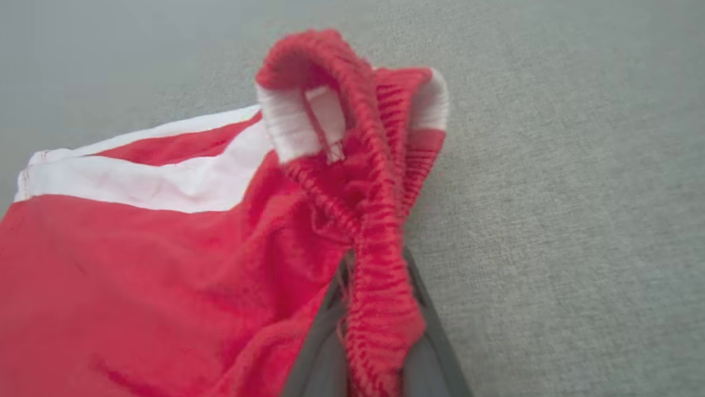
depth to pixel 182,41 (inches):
24
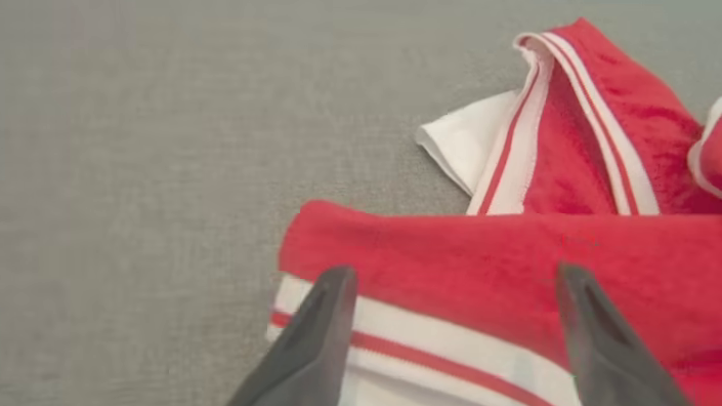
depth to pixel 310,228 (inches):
5
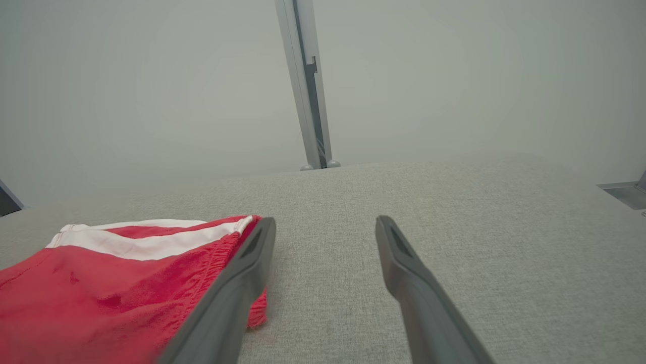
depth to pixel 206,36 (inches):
21
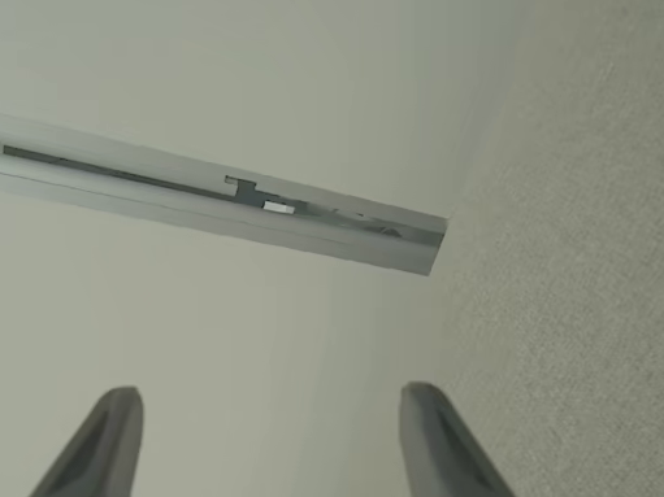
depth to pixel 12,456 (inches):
30
